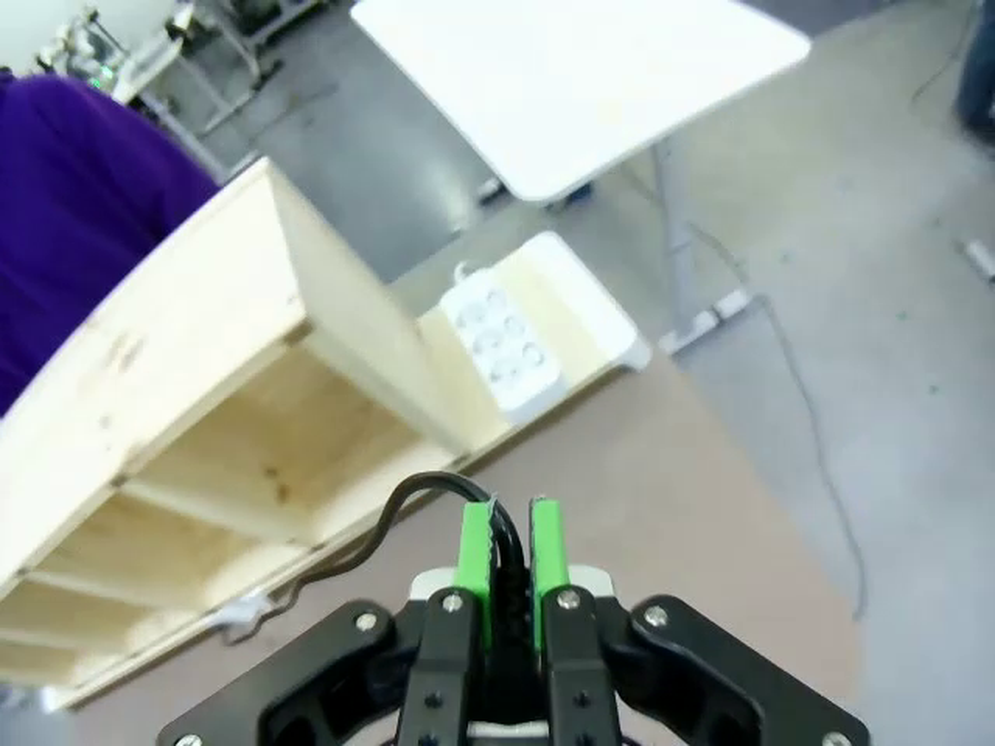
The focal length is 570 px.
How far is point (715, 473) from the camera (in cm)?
53.8
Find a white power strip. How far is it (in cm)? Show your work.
Location: (520, 369)
Endpoints: (473, 362), (532, 327)
Size in pixels = √((532 - 473)² + (362 - 327)²) = 69 px
Actual size ≈ 7.1 cm
Distance from the camera = focal length × actual size / size in pixels = 570 × 7.1 / 69 = 58.7 cm
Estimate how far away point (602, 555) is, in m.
0.544
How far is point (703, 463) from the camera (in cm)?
54.7
